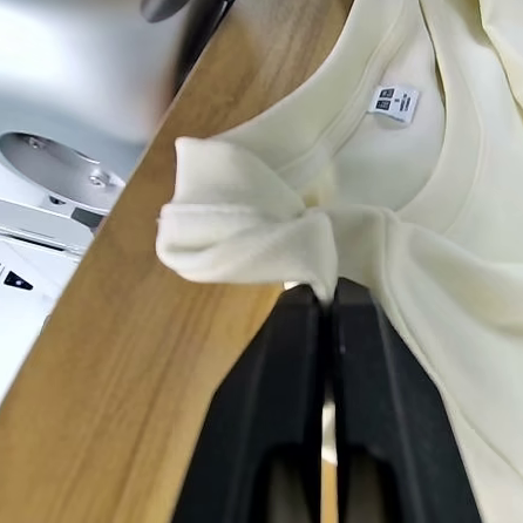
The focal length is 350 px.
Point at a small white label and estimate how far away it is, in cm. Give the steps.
Position in the image: (395, 101)
Opposite edges: (374, 94), (415, 107)
Span in the image = sqrt((415 - 374)^2 + (107 - 94)^2) = 43 px
Physical span ≈ 1.9 cm
Distance from the camera = focal length * physical span / span in the image = 350 * 1.9 / 43 = 15.5 cm
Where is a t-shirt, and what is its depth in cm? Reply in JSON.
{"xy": [496, 221], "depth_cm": 14.9}
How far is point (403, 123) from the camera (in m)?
0.154
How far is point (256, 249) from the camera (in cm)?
8.8
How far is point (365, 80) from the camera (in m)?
0.156
